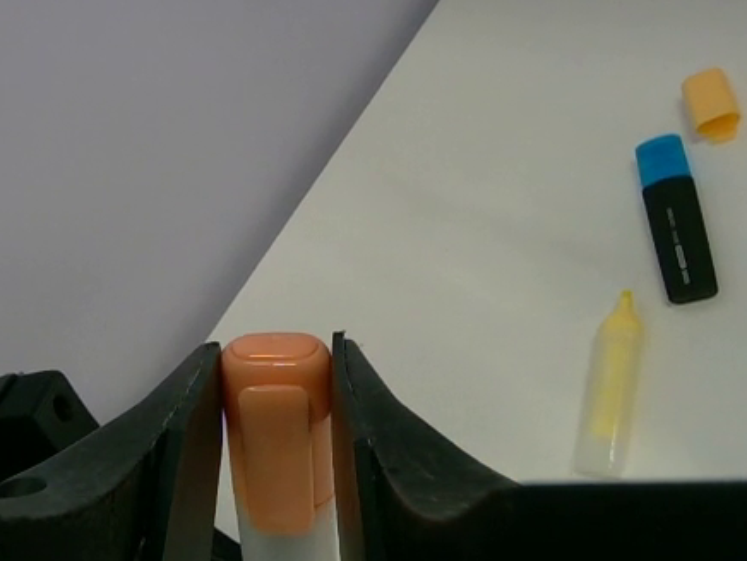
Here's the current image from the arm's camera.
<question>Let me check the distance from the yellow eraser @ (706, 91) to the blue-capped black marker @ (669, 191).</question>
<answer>roughly 68 mm</answer>
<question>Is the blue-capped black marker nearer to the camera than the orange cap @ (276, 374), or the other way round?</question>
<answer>The orange cap, it seems.</answer>
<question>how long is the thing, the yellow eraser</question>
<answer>It comes to about 44 mm.</answer>
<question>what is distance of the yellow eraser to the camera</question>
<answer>The yellow eraser sits about 391 mm away.</answer>
